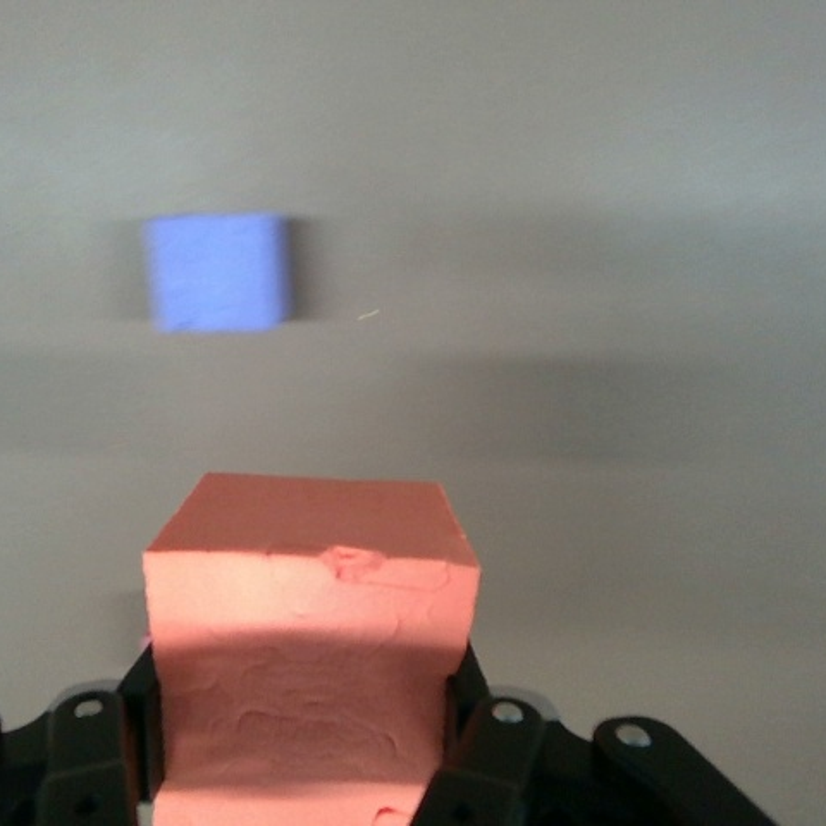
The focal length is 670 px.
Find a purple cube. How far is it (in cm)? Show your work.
Position in the image: (219, 272)
Edges: (217, 214), (217, 331)
Span in pixels = 331 - 214 = 117 px
Real span ≈ 6.0 cm
Depth = focal length · real span / span in pixels = 670 · 6.0 / 117 = 34.4 cm
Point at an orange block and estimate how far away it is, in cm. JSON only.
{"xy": [308, 603], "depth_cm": 12.7}
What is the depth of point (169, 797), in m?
0.13
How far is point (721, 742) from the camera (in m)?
0.50
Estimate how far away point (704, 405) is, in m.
0.42
